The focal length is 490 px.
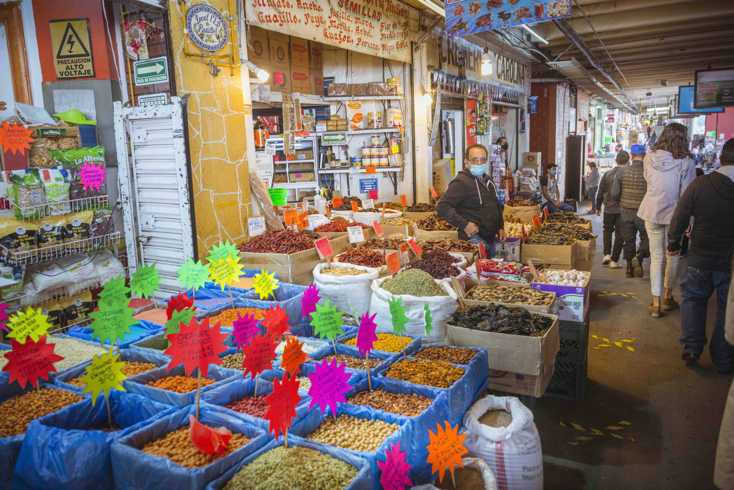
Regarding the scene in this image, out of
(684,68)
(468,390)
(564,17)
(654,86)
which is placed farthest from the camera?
(654,86)

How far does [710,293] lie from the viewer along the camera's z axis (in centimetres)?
432

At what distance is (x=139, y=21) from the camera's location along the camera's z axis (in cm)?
422

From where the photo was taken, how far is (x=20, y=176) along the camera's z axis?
11.8 ft

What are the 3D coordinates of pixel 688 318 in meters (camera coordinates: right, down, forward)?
(2.90, 0.66, 4.43)

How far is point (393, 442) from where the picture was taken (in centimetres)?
209

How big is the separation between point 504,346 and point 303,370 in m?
1.22

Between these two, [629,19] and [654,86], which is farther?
[654,86]

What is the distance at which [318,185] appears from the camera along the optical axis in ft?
26.6

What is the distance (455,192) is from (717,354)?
2741mm

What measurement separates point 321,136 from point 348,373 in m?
6.05

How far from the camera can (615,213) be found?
8102mm

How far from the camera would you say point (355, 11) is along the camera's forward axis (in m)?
6.62

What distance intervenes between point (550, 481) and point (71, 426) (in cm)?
260

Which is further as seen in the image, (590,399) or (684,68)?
(684,68)

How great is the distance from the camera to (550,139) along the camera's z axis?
1573cm

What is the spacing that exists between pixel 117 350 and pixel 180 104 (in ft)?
6.81

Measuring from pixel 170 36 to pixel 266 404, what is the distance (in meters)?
3.30

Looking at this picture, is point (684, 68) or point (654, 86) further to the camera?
point (654, 86)

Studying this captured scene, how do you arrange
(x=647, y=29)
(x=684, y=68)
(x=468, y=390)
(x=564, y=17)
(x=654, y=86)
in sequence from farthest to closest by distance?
(x=654, y=86) → (x=684, y=68) → (x=647, y=29) → (x=564, y=17) → (x=468, y=390)

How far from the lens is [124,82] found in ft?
14.5

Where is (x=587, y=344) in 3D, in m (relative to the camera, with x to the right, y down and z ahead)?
(1.87, 0.84, 4.16)

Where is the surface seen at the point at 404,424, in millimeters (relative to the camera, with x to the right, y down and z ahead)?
(168, 805, 2205)
